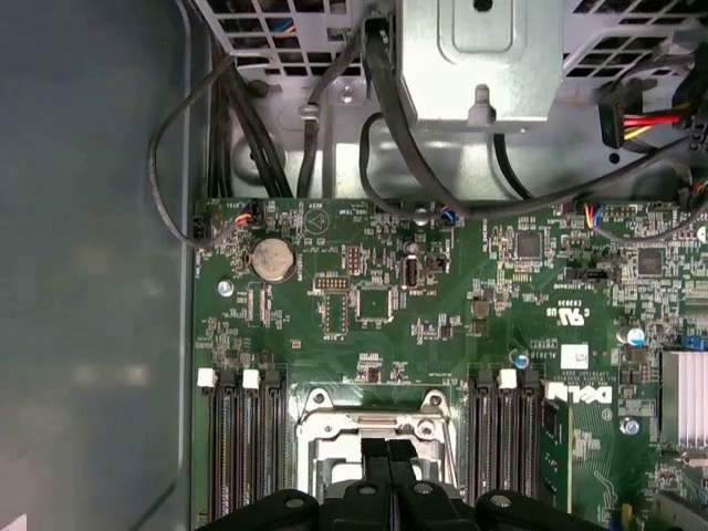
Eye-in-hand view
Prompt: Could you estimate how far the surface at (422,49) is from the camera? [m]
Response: 0.131

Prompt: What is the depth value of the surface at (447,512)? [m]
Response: 0.094

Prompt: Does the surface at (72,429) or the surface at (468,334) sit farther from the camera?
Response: surface at (468,334)

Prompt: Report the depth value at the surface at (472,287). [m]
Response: 0.210

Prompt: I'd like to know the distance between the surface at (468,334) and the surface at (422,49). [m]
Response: 0.130

